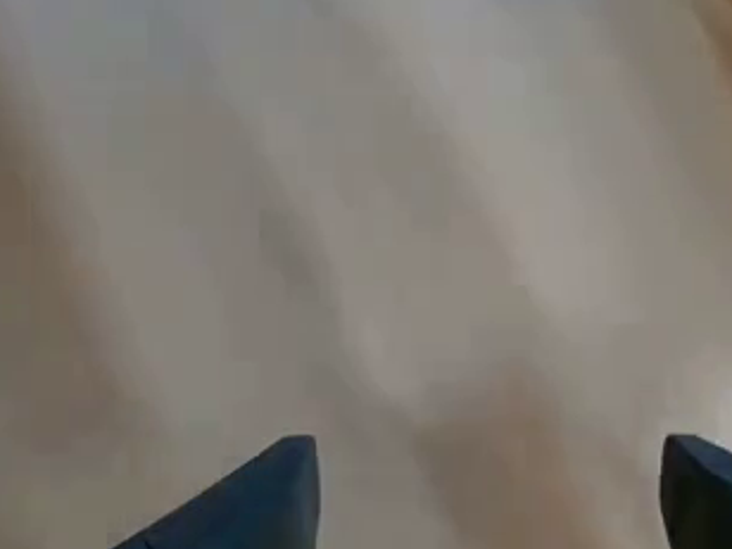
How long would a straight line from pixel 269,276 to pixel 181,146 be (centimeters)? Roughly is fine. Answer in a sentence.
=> The vector from pixel 269,276 to pixel 181,146 has a length of 3 centimeters.
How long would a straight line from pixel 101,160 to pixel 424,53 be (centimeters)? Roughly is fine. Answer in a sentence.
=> The vector from pixel 101,160 to pixel 424,53 has a length of 8 centimeters.
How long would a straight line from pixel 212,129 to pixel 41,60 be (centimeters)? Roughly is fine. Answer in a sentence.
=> The vector from pixel 212,129 to pixel 41,60 has a length of 4 centimeters.
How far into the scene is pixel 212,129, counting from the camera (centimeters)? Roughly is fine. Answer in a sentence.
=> The depth of pixel 212,129 is 17 centimeters.
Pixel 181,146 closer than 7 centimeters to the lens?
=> no
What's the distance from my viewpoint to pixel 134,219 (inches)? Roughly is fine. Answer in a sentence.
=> Pixel 134,219 lies at roughly 6 inches from the camera.
